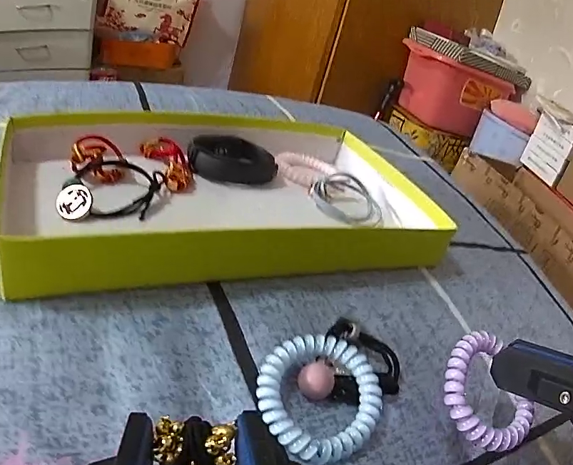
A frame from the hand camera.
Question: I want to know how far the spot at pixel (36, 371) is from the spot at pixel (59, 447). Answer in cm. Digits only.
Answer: 3.5

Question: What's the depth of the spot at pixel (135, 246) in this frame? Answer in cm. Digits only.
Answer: 17.5

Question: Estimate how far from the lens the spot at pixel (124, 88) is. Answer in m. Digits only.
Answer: 0.425

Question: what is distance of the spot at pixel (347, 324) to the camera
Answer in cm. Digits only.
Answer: 20.3

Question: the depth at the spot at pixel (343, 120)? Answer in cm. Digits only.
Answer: 52.4

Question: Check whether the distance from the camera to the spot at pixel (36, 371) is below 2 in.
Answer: No

